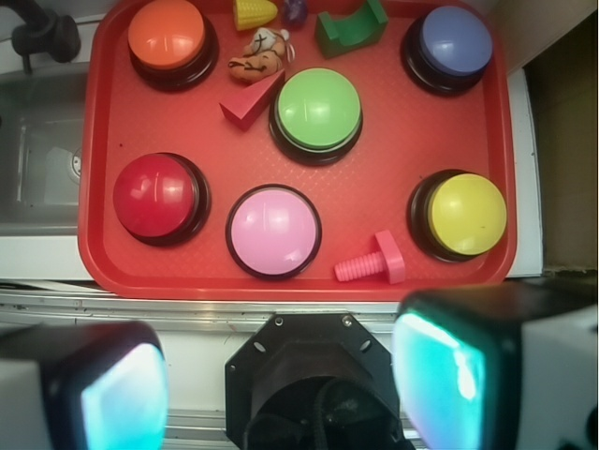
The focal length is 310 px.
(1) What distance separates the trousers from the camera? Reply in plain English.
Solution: I can't spot any trousers.
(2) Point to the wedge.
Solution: (x=251, y=101)
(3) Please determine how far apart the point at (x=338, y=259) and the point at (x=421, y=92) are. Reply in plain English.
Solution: Close to 7.3 in.
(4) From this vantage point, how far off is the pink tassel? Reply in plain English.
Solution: This image doesn't seem to have a pink tassel in it.
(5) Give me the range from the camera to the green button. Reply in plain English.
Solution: It's about 10.1 in away.
